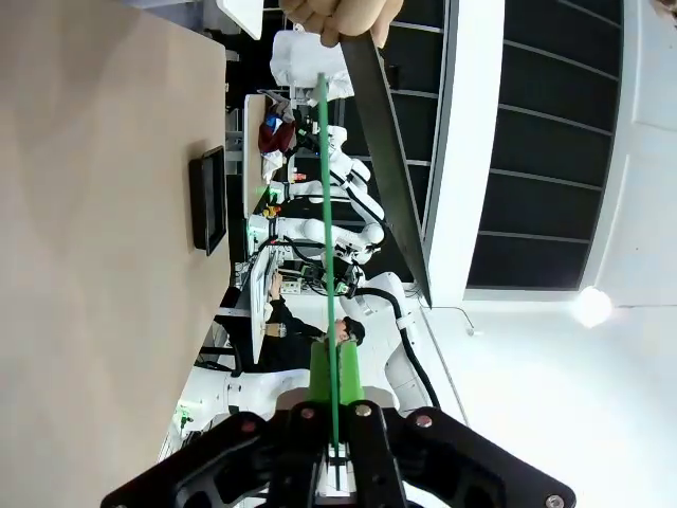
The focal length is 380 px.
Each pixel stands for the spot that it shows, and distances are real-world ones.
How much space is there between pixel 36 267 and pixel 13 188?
68 millimetres

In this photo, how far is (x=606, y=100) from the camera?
4228 mm

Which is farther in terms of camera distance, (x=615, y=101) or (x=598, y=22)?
(x=615, y=101)

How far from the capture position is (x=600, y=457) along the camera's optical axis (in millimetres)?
2940

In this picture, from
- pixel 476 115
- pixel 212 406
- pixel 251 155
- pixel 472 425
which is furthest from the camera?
pixel 476 115

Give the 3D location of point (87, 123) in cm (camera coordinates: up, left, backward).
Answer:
(12.9, 23.7, -29.2)

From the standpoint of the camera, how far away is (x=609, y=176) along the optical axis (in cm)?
468.6

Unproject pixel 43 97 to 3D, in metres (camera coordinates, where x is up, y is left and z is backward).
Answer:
(0.128, 0.232, -0.218)

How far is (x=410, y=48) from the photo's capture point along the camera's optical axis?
409.1cm

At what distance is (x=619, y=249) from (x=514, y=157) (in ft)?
7.085

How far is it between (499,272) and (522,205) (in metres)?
1.085

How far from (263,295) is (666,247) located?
4876mm

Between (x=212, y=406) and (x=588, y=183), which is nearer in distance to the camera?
(x=212, y=406)

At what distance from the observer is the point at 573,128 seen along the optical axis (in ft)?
14.655

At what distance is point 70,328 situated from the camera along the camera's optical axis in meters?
0.286

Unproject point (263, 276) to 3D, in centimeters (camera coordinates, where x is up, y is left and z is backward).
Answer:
(-10.2, 44.8, -228.2)

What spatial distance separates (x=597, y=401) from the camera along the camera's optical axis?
11.901 feet

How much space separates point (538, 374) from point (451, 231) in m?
2.153

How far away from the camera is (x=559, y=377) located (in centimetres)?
403.7

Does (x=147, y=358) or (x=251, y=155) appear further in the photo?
(x=251, y=155)

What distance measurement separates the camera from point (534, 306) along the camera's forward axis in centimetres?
538.9

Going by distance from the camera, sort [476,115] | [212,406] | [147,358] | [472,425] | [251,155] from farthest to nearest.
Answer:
[476,115], [472,425], [251,155], [212,406], [147,358]

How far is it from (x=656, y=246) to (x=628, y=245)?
22.10 inches
